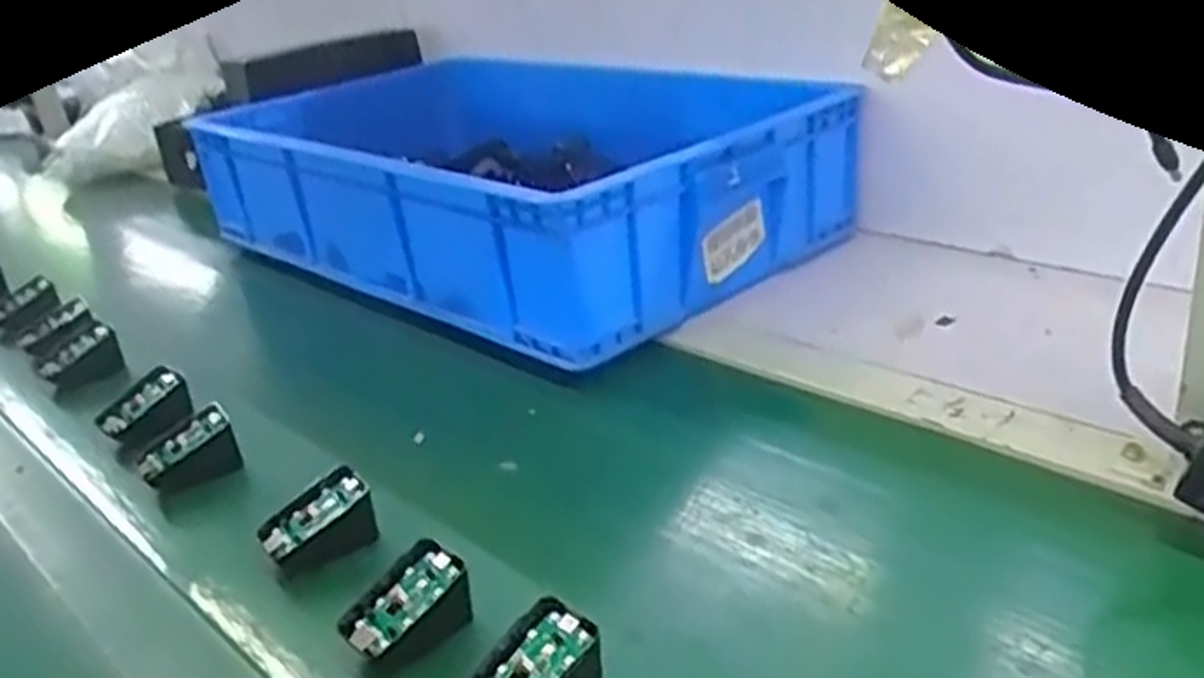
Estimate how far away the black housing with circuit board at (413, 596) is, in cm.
54.2
